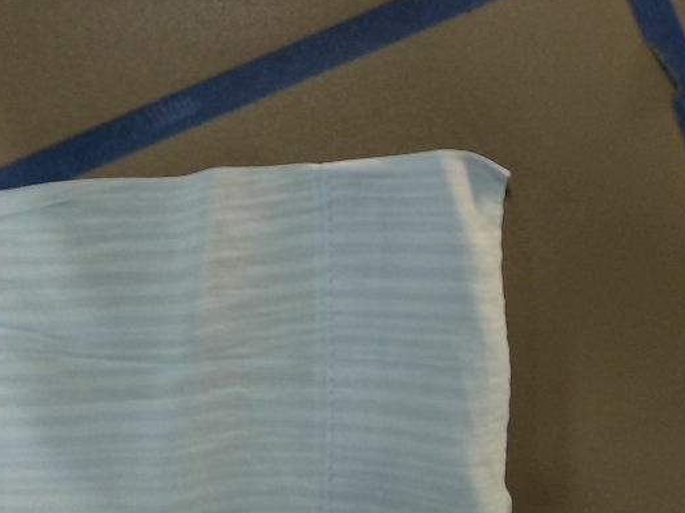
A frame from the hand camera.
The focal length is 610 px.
- If you measured straight from the surface at (593, 241) to the surface at (542, 376) with a ruler, what would you get?
- 3.7 centimeters
- Report the depth value at the surface at (542, 376).
- 15.6 centimeters
- The surface at (637, 85): less than 9 centimeters from camera?
- no
- I want to know how far the surface at (619, 89) is from the camera.
- 15.4 centimeters
- Give the depth of the surface at (291, 491) relative to the camera.
- 15.5 centimeters
